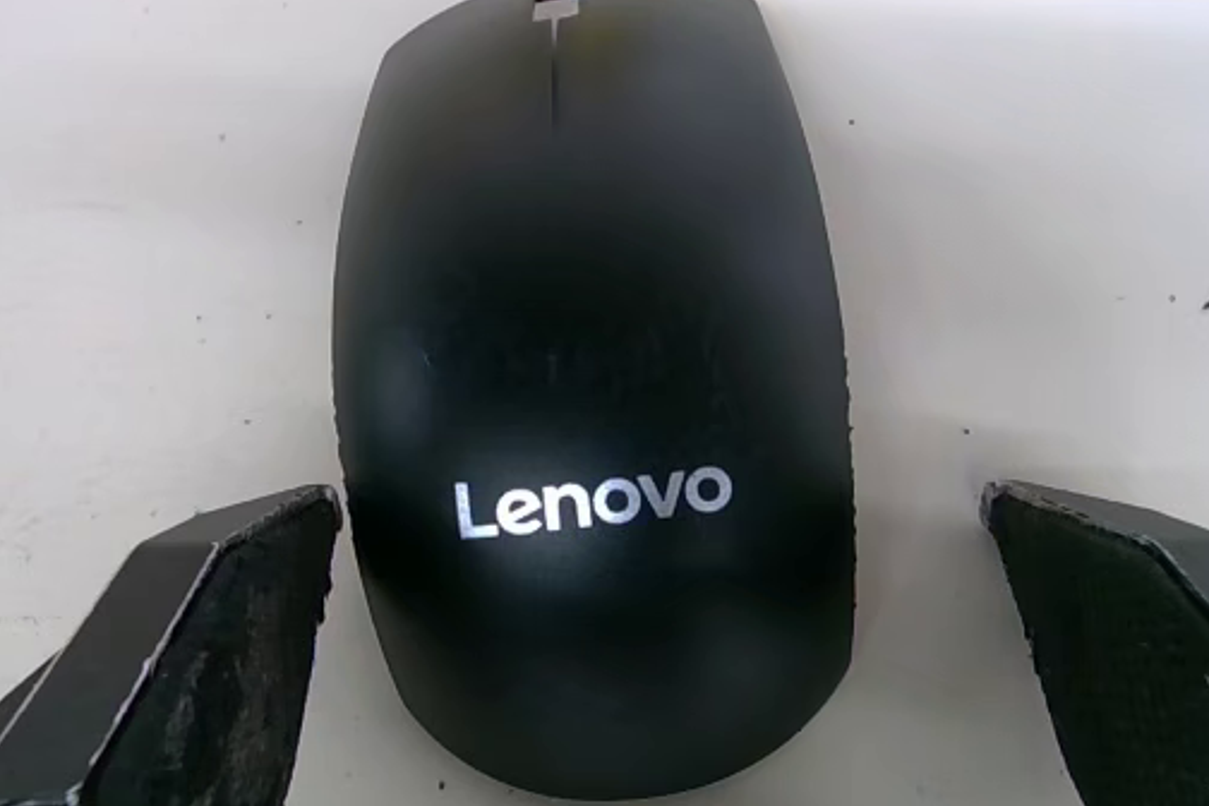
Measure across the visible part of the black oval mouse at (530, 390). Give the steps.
Physical size ≈ 5.3 cm
Edges: (335, 407), (842, 365)
Size in pixels = sqrt((842 - 335)^2 + (407 - 365)^2) = 509 px
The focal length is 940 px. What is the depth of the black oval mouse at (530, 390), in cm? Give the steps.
Depth = focal length * physical size / size in pixels = 940 * 5.3 / 509 = 9.8 cm
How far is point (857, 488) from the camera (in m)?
0.10
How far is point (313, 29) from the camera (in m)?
0.14
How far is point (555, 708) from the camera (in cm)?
8.9
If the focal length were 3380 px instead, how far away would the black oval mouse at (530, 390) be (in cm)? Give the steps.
Depth = focal length * physical size / size in pixels = 3380 * 5.3 / 509 = 35.2 cm
